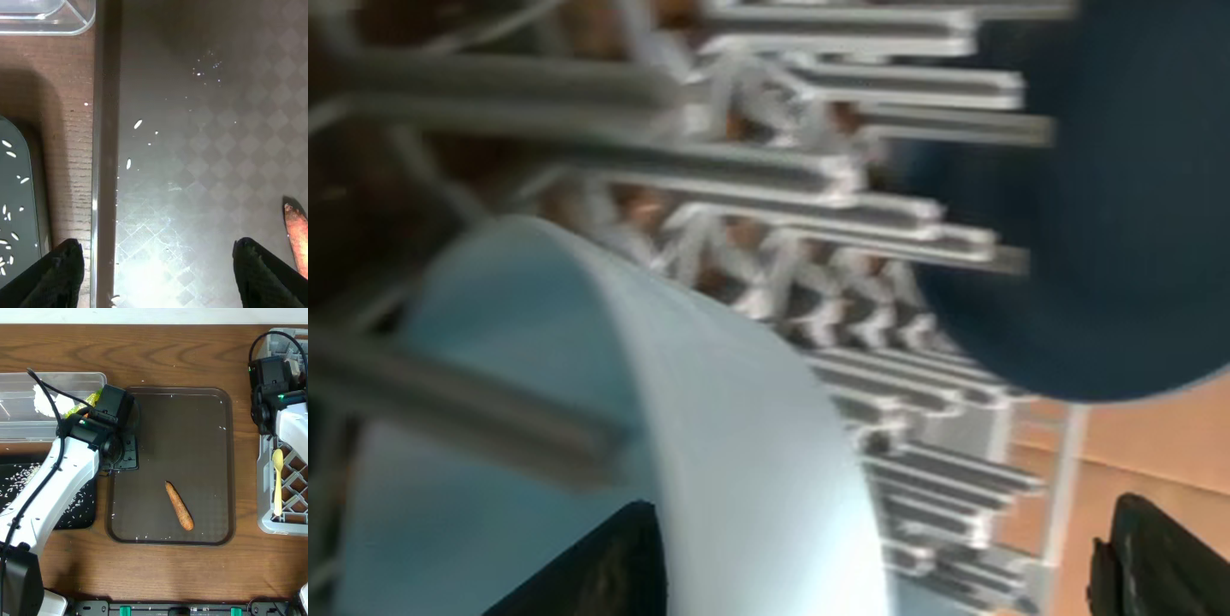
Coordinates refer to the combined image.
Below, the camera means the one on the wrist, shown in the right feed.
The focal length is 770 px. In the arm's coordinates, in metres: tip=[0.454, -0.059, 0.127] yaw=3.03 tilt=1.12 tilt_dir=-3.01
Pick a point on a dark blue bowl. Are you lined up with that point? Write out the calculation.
Dark blue bowl: at (1190, 120)
Going straight down, the gripper lands at: (556, 472)
Error right in the image ≈ 0.239 m
Error up in the image ≈ 0.053 m
Image right, in the arm's axes = (cos(yaw), sin(yaw)) = (cos(3.03), sin(3.03)) = (-0.994, 0.111)
Image up, in the arm's axes = (-sin(yaw), cos(yaw)) = (-0.111, -0.994)
Move = error right × image right + error up × image up = 0.239 × (-0.994, 0.111) + 0.053 × (-0.111, -0.994) = (-0.243, -0.026) m
Target = tip + move = (0.454, -0.059) + (-0.243, -0.026) = (0.211, -0.085) m
Distance to move = √((-0.243)² + (-0.026)²) = 0.244 m
Lined up (within 0.02 m)? 0.244 ≥ 0.02, so no
